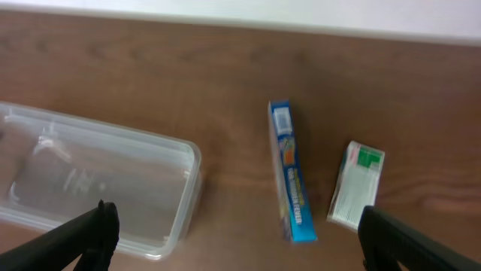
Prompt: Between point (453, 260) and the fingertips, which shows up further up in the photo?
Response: The fingertips are further up in the photo.

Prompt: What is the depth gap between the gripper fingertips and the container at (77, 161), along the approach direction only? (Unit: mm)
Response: Around 267 millimeters to go.

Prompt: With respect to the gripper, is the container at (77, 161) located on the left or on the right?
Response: Should be left.

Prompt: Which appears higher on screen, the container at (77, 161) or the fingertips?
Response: The container at (77, 161) is higher in the photo.

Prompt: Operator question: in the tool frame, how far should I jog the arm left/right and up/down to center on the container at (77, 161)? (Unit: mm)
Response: Move the gripper 264 millimeters to the left and 132 millimeters down.

